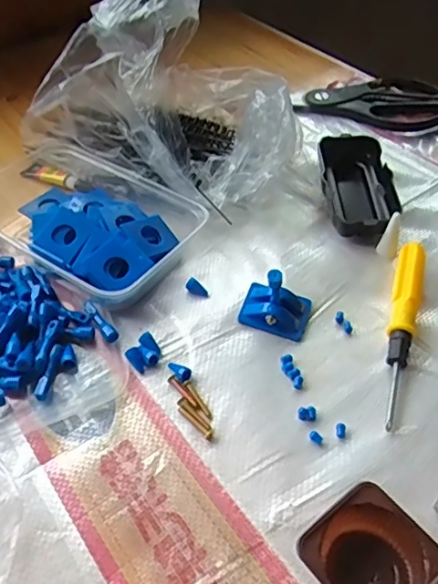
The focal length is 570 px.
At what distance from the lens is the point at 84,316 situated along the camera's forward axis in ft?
1.283

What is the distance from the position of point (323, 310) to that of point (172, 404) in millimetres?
127

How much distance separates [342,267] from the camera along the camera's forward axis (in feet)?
1.400

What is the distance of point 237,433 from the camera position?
1.132ft

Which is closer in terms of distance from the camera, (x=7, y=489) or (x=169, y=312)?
(x=7, y=489)

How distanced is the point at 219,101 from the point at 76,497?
0.375 meters

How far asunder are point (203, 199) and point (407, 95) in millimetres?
277

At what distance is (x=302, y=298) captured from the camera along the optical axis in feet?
1.323

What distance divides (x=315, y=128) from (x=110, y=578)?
427mm

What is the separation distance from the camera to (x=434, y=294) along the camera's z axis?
0.425m

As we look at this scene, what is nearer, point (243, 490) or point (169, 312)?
point (243, 490)

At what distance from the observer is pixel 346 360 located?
37.8 cm

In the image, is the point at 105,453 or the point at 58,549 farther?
the point at 105,453

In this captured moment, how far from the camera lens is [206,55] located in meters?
0.680

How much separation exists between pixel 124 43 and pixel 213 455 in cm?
32.9

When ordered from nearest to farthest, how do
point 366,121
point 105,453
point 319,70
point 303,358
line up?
point 105,453 → point 303,358 → point 366,121 → point 319,70

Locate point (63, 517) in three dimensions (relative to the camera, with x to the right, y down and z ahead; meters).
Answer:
(-0.083, 0.120, 0.313)

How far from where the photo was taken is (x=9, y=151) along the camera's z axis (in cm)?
53.3

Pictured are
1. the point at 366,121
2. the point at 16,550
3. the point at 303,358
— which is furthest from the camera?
the point at 366,121

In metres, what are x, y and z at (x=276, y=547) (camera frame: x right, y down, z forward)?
(0.029, 0.129, 0.302)

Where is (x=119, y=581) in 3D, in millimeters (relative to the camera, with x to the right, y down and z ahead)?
(-50, 143, 293)

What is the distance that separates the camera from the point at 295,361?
0.378 metres

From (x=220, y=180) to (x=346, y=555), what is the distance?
0.279 meters
